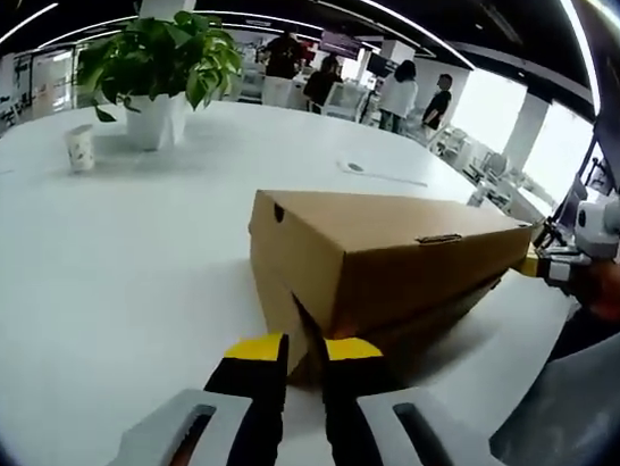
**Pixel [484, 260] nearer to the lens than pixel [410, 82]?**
Yes

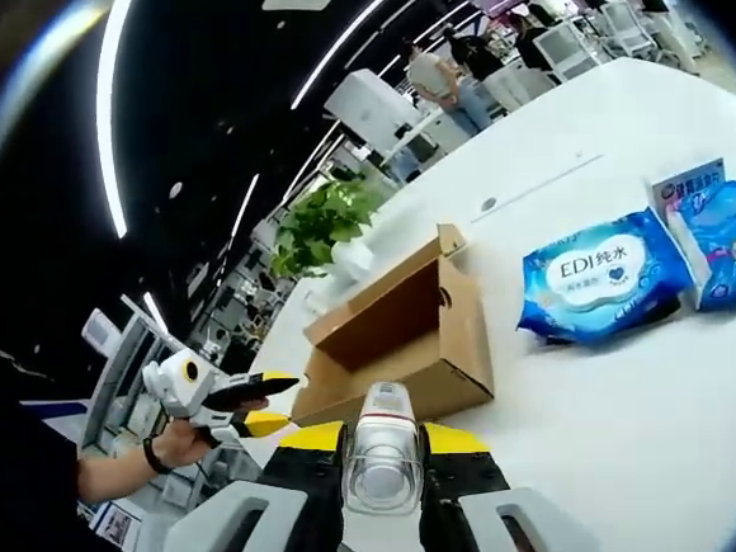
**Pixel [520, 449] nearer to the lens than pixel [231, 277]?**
Yes

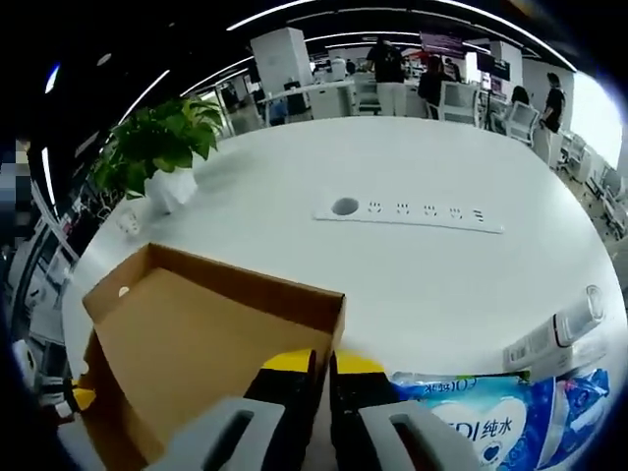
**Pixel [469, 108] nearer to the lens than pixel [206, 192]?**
No

